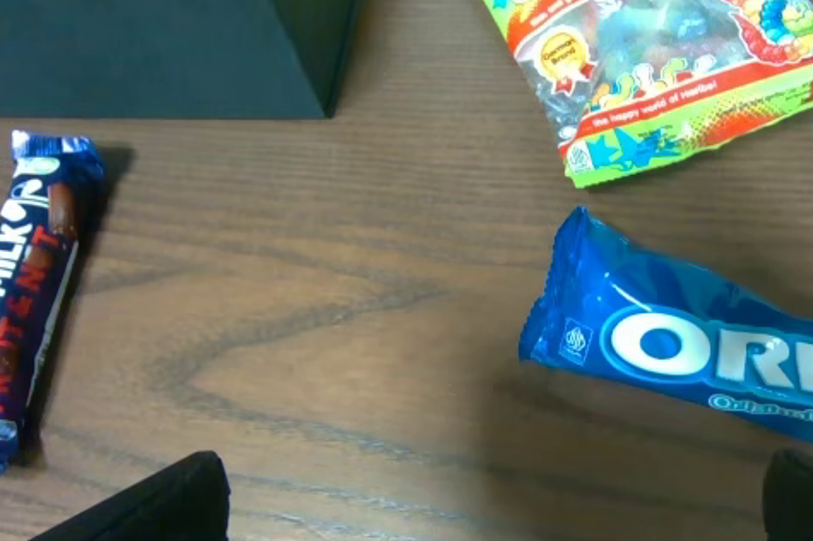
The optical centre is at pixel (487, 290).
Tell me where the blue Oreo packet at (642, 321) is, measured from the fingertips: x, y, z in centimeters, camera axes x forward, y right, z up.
(7.8, 4.8, 2.5)
